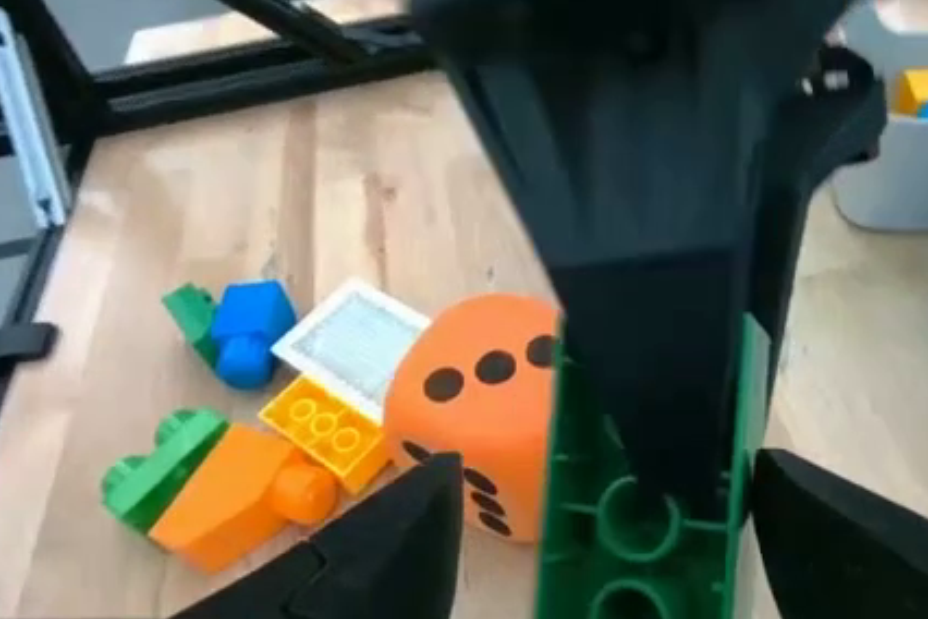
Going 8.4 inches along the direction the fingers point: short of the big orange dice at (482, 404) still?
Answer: no
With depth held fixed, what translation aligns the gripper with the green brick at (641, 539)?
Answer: Move the gripper 0.2 inches to the right and 0.3 inches down.
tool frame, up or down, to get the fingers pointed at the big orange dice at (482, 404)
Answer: In gripper coordinates, the vertical direction toward the big orange dice at (482, 404) is down.
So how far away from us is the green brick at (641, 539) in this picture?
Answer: 4.2 inches, roughly.
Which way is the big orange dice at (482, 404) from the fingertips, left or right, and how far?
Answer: 1.3 inches to the left, roughly.
